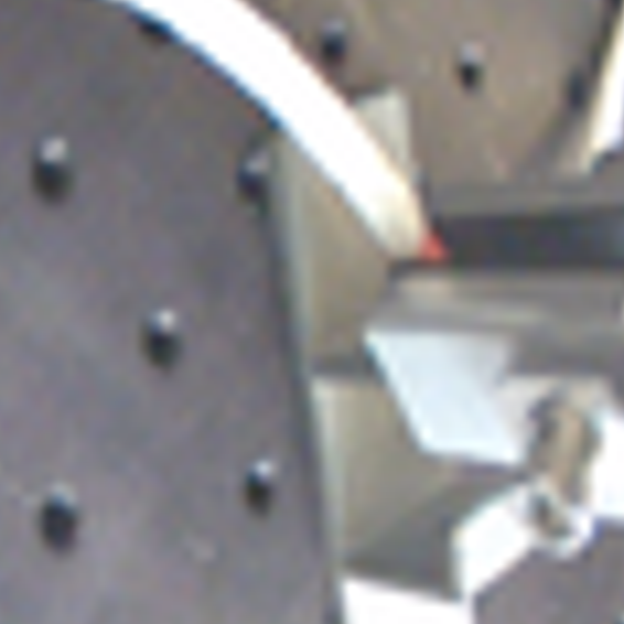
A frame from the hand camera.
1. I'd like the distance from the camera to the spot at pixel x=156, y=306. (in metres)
0.158
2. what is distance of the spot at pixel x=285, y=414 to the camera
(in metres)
0.174
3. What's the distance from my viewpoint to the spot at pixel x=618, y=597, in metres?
0.238
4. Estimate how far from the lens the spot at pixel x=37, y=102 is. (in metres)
0.145
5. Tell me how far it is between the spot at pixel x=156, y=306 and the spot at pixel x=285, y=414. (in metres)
0.027
